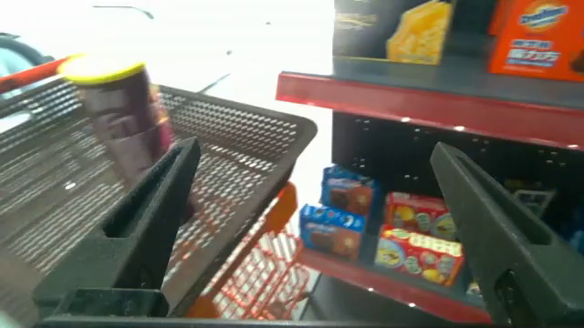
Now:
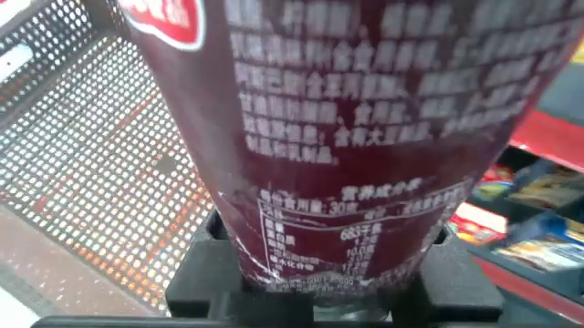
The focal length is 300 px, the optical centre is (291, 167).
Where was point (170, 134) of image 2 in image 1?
hidden
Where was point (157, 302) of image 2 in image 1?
hidden
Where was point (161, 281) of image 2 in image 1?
hidden
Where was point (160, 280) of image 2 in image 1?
hidden
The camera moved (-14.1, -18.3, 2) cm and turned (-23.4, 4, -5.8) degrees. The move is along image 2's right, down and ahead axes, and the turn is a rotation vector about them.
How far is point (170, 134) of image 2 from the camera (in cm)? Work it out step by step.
Match in image 1: hidden, so can't triangulate
Estimated depth ~ 40.8 cm
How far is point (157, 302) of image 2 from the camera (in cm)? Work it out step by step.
Match in image 1: hidden, so can't triangulate
Estimated depth ~ 33.8 cm
